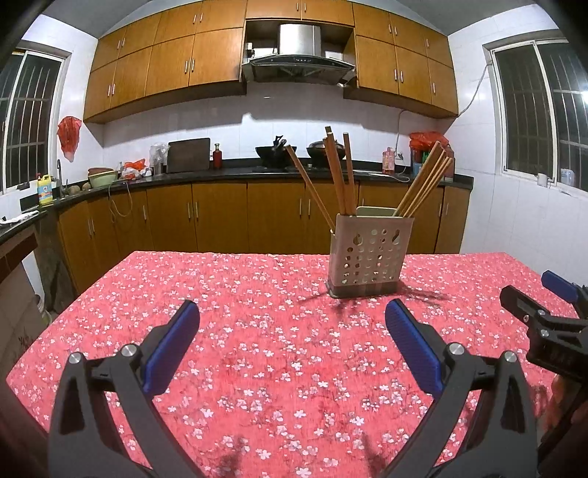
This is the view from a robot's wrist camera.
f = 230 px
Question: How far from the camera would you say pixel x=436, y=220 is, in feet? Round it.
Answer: approximately 5 feet

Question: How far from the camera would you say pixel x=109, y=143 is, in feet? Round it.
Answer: approximately 5 feet

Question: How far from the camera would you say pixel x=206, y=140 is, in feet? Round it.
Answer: approximately 6 feet

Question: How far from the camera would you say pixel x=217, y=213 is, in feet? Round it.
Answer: approximately 5 feet

